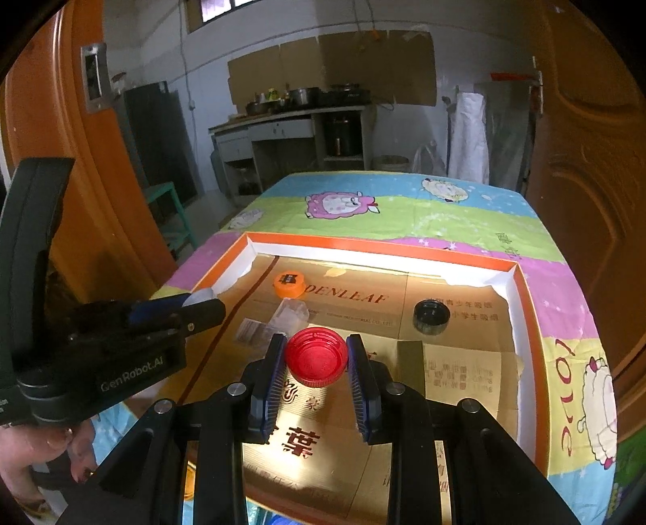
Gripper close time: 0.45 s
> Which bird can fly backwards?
The hummingbird
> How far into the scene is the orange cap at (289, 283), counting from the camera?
The depth is 9.2in.
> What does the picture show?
A black gripper reaches over a cardboard-lined tray with small round caps on a table with a colorful sheep-patterned cover, with a cluttered room behind it.
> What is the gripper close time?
The gripper close time is 0.45 s.
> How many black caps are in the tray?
There is one black cap in the tray.
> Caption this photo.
Gripper above a tabletop tray
